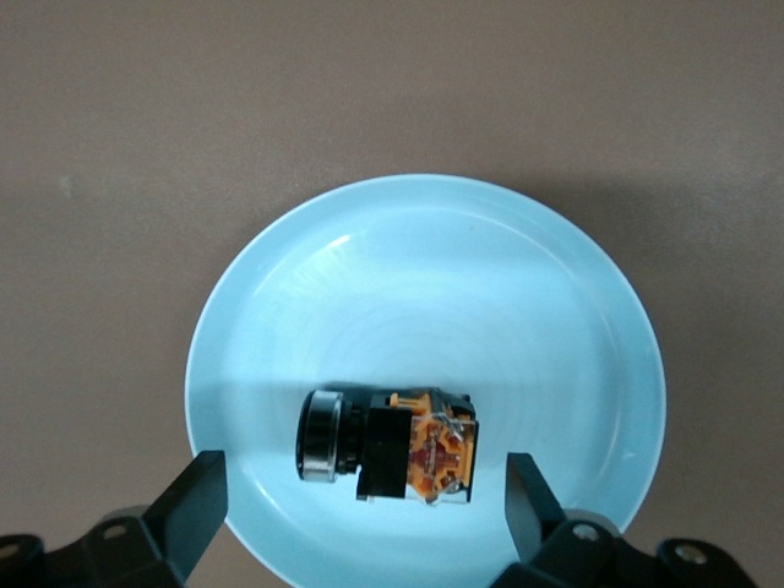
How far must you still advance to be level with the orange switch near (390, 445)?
1.1cm
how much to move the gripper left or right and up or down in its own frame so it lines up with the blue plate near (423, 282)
right: 2.1cm; up: 6.7cm
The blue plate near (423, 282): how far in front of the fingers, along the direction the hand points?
2.9cm
